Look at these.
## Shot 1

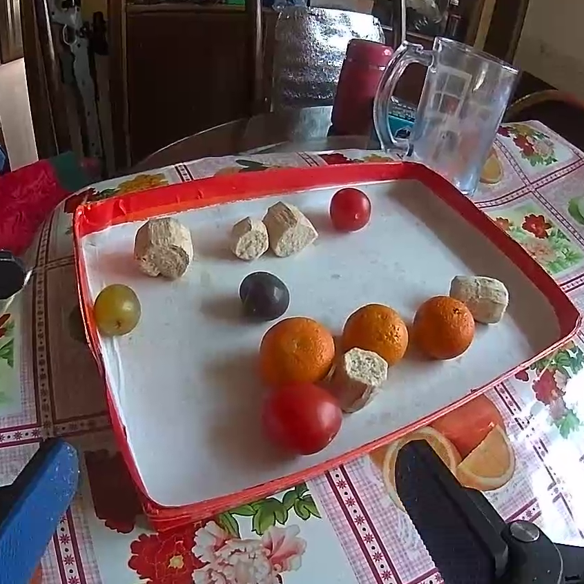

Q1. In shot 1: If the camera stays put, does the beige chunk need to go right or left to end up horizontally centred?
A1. Right

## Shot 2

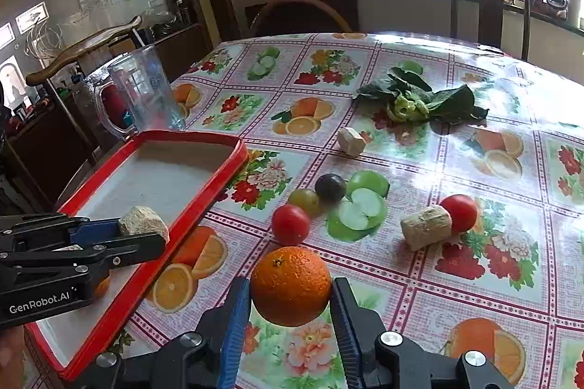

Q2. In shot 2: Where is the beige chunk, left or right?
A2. Right

